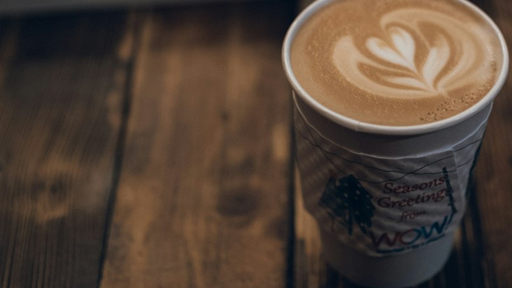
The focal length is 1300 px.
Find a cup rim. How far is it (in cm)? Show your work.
Location: (370, 124)
Edges: (282, 48), (505, 80)
Size in pixels = √((505 - 282)² + (80 - 48)²) = 225 px
Real size ≈ 7.5 cm
Distance = focal length × real size / size in pixels = 1300 × 7.5 / 225 = 43.3 cm
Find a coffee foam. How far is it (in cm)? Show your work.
Location: (395, 55)
Edges: (291, 53), (500, 57)
Size in pixels = √((500 - 291)² + (57 - 53)²) = 209 px
Real size ≈ 7.6 cm
Distance = focal length × real size / size in pixels = 1300 × 7.6 / 209 = 47.3 cm
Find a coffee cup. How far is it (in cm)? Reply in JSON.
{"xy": [391, 121], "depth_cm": 44.3}
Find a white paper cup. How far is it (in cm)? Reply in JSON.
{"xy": [385, 173], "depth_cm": 44.0}
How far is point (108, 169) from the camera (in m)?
0.532
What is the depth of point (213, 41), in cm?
60.1
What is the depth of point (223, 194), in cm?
52.0
